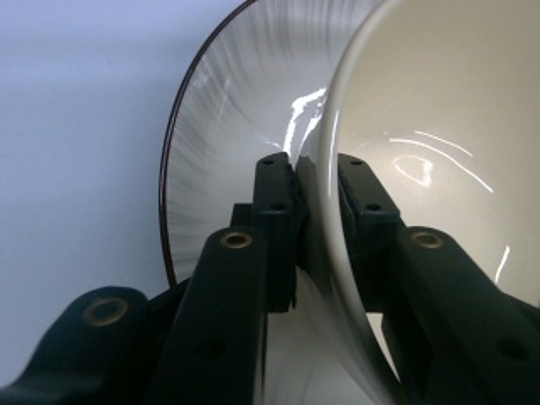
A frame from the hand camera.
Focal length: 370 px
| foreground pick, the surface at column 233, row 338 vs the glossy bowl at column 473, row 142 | surface at column 233, row 338 |
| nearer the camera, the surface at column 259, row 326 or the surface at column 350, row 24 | surface at column 259, row 326 |
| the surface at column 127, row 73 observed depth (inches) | 5.1 |
